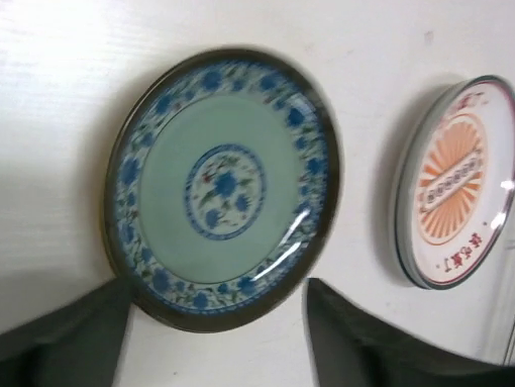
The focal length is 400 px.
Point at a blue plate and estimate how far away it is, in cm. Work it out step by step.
Pixel: (223, 177)
Endpoints: (175, 325), (265, 55)
Size in the image = sqrt((265 - 175)^2 + (325 - 55)^2) = 285 px
Real size: about 14.9 cm
Distance = focal length * real size / size in the image = 400 * 14.9 / 285 = 20.9 cm
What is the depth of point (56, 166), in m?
0.178
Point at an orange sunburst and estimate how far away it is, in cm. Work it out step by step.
Pixel: (452, 172)
Endpoints: (436, 245), (466, 114)
Size in the image = sqrt((466 - 436)^2 + (245 - 114)^2) = 134 px
Real size: about 11.2 cm
Distance = focal length * real size / size in the image = 400 * 11.2 / 134 = 33.4 cm
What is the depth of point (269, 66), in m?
0.204
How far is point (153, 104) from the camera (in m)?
0.177
